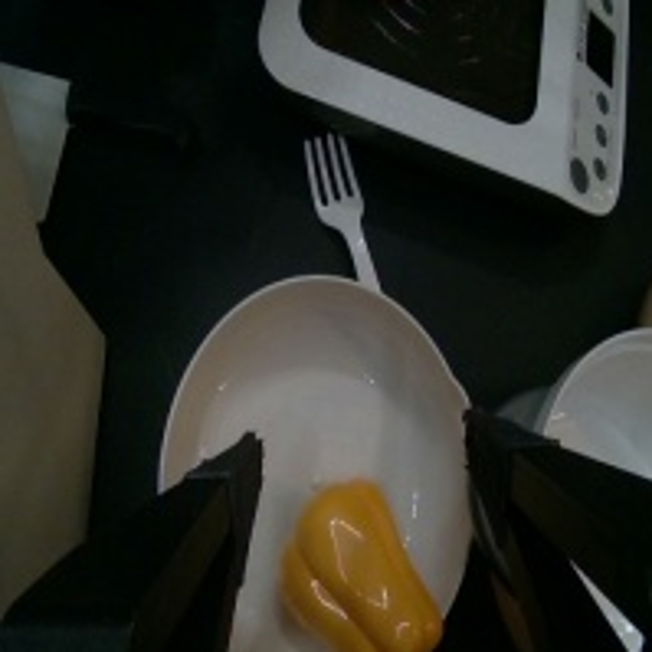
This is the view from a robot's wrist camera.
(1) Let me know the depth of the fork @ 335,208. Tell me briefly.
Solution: Around 24.9 centimeters.
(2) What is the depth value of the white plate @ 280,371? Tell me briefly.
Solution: Around 22.5 centimeters.
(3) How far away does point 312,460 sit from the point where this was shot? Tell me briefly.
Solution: Depth: 22.2 centimeters.
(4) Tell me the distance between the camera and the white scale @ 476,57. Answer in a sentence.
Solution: The depth is 24.1 centimeters.
